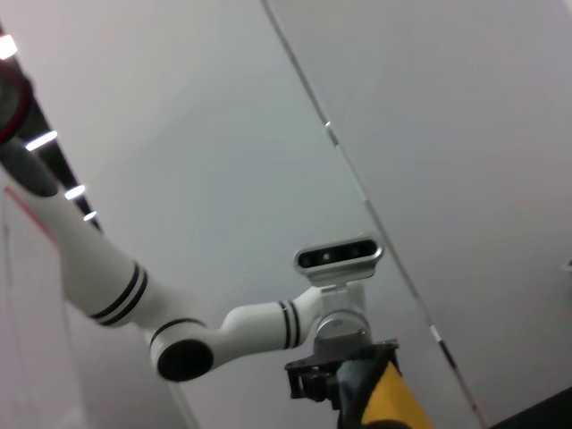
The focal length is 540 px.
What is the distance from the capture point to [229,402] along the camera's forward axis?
0.81 m

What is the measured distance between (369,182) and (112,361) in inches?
19.84

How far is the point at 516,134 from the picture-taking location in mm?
840

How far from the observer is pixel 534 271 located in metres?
0.84

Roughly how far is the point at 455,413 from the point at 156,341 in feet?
1.67

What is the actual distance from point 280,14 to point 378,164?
0.27 metres

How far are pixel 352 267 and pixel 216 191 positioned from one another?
0.969 ft

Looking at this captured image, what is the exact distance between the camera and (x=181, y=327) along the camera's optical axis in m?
0.55

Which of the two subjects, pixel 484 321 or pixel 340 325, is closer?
pixel 340 325

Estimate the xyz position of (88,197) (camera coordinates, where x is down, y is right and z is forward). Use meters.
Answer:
(-0.028, -0.305, 0.817)

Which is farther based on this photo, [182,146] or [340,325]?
[182,146]

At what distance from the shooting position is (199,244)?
0.82 m

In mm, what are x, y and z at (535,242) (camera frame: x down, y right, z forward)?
(41, 374, 839)

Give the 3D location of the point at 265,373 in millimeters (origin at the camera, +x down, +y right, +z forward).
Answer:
(236, -39, 816)

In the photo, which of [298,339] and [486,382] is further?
[486,382]

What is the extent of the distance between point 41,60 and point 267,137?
0.36 m

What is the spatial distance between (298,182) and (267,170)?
0.169 feet

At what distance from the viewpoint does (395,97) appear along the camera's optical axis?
32.87 inches

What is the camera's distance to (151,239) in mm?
818

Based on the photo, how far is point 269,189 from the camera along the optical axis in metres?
0.83

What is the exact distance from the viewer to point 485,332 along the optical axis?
834mm
